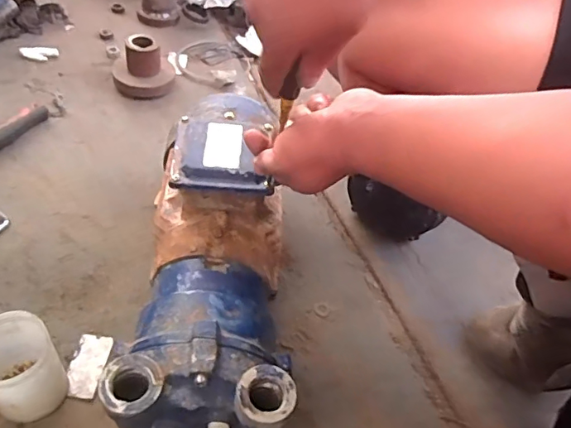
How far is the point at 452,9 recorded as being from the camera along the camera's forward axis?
44.2cm

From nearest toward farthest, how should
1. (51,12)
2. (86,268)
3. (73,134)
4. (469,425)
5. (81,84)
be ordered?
(469,425)
(86,268)
(73,134)
(81,84)
(51,12)

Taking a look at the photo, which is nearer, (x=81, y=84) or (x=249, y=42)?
(x=81, y=84)

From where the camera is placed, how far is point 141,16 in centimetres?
118.7

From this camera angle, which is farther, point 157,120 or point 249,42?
point 249,42

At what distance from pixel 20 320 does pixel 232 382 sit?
24.6 cm

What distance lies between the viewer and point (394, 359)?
2.108ft

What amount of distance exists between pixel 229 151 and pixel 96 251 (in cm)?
27.3

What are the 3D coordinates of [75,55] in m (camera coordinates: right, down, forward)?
(-0.431, -0.323, 1.053)

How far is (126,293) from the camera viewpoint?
653mm

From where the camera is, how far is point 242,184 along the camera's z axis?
51.4cm

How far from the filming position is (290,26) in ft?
1.19

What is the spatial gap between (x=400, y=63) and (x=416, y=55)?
1.5 cm

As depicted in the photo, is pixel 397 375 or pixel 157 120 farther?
pixel 157 120

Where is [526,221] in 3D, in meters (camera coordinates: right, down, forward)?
(0.125, 0.004, 0.263)

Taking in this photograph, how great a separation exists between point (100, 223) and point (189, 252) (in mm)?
262

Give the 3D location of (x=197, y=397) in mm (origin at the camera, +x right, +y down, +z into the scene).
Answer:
(-76, 158, 422)

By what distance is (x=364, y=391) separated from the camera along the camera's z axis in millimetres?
614

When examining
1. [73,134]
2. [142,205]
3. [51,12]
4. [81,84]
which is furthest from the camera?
[51,12]

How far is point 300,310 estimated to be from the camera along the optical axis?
0.67 m

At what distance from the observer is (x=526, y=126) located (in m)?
0.28

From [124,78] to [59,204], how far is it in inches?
12.42

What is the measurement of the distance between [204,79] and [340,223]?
17.69 inches
